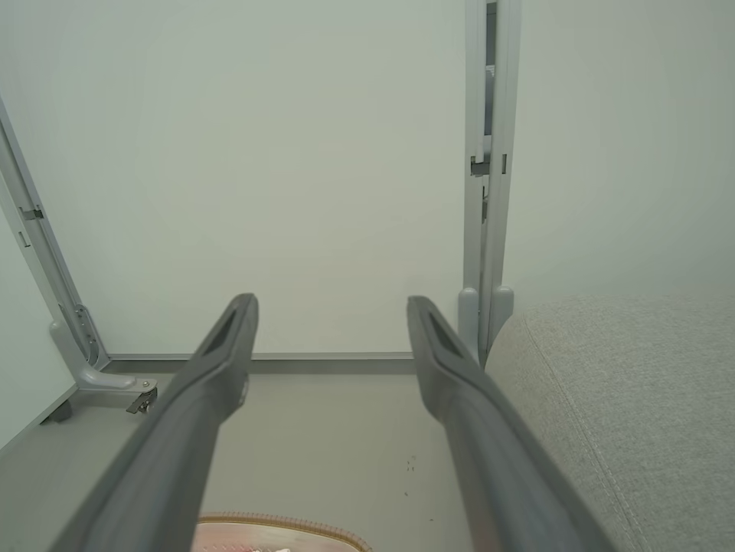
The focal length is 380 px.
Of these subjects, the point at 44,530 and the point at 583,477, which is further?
the point at 44,530

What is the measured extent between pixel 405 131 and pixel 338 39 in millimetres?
195

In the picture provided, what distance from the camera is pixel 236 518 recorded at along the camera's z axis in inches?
17.79

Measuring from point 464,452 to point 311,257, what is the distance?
74.6 cm

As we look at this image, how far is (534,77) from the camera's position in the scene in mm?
652

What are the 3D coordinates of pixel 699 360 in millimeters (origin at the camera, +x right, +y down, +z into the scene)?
(298, 77, 369)

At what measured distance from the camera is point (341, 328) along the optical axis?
869mm

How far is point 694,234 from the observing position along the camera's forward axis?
28.95 inches

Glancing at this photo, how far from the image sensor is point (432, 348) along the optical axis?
0.093 m

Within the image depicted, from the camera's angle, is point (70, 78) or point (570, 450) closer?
point (570, 450)

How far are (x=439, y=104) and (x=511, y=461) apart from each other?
2.307ft

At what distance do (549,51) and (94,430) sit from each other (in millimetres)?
1197

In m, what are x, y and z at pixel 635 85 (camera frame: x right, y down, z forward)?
(0.431, -0.308, 0.648)

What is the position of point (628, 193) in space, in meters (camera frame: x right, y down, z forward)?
(0.457, -0.145, 0.715)

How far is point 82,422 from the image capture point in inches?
32.52

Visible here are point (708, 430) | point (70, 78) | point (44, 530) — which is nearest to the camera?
point (708, 430)

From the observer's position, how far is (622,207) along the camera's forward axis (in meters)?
0.725

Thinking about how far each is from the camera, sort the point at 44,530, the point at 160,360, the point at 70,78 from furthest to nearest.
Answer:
the point at 160,360
the point at 70,78
the point at 44,530

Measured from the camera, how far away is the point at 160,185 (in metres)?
0.754

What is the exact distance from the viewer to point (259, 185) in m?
0.747

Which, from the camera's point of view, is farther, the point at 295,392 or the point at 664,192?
the point at 295,392

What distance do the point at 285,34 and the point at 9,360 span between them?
33.14 inches

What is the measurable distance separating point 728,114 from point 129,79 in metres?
1.057
